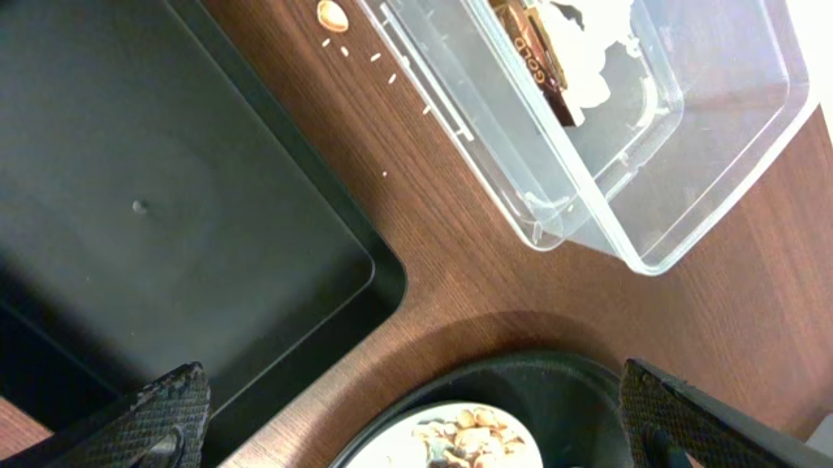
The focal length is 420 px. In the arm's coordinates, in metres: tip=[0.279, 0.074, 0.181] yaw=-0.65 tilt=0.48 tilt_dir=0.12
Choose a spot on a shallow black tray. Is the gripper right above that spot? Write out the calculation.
Shallow black tray: pixel (195, 251)
Where the gripper would land: (311, 250)
Offset right in the picture ~ -0.067 m
Offset up in the picture ~ 0.002 m
Picture right, in the arm's axes = (cos(yaw), sin(yaw)) = (cos(-0.65), sin(-0.65)) = (0.796, -0.605)
Picture up, in the arm's axes = (-sin(yaw), cos(yaw)) = (0.605, 0.796)
Move = offset right * picture right + offset up * picture up = -0.067 * (0.796, -0.605) + 0.002 * (0.605, 0.796) = (-0.052, 0.042) m
Target = tip + move = (0.279, 0.074) + (-0.052, 0.042) = (0.227, 0.116) m
Distance to move = sqrt((-0.052)**2 + 0.042**2) = 0.067 m
Lined up (within 0.02 m)? 0.067 >= 0.02, so no
